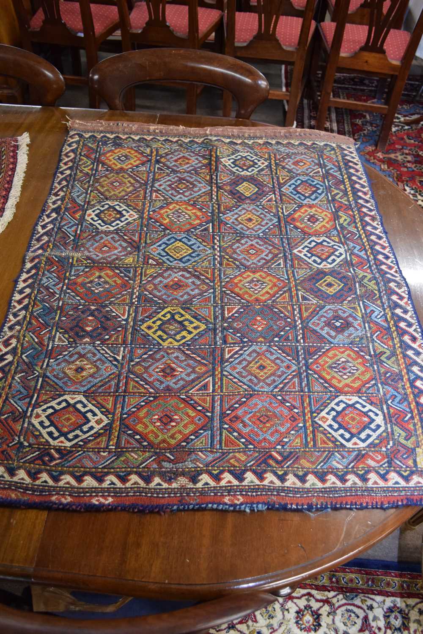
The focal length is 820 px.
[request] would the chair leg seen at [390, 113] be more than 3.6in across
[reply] no
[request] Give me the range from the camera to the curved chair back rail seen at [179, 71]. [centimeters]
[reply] 231.7cm
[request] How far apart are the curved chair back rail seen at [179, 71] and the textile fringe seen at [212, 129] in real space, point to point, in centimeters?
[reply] 21.6cm
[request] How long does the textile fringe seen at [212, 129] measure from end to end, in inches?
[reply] 30.7in
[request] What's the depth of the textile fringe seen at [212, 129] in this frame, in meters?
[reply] 2.242m
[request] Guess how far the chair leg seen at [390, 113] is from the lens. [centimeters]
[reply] 363.3cm
